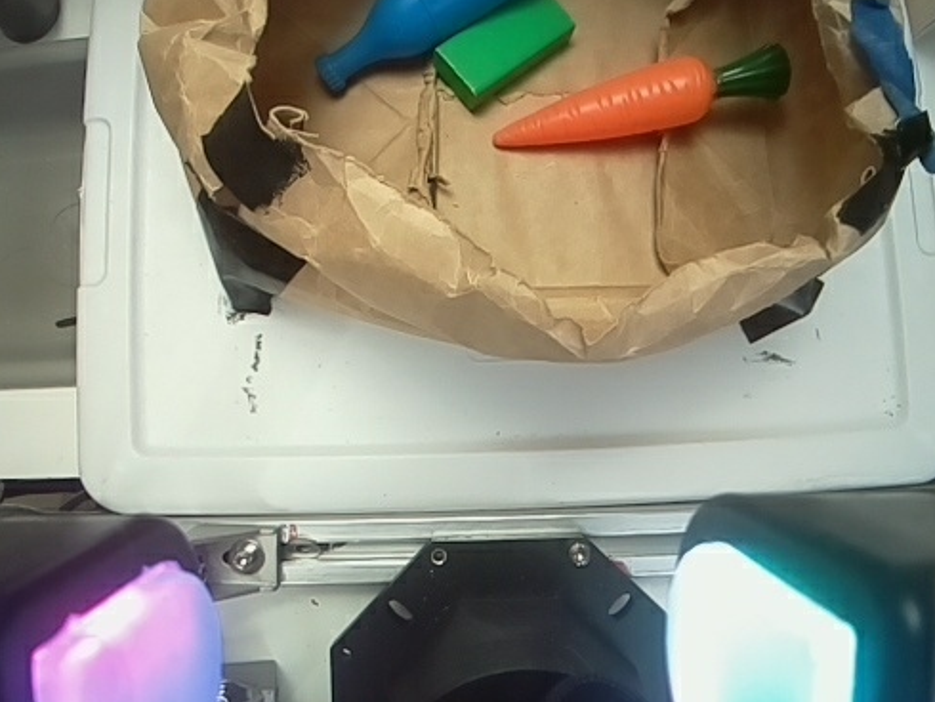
[request] Pick the item nearer the photo's right edge: the green block at <487, 56> or the carrot?
[reply] the carrot
[request] Reading this image like a line of English text, which would you reach first, the carrot or the green block at <487, 56>?
[reply] the green block
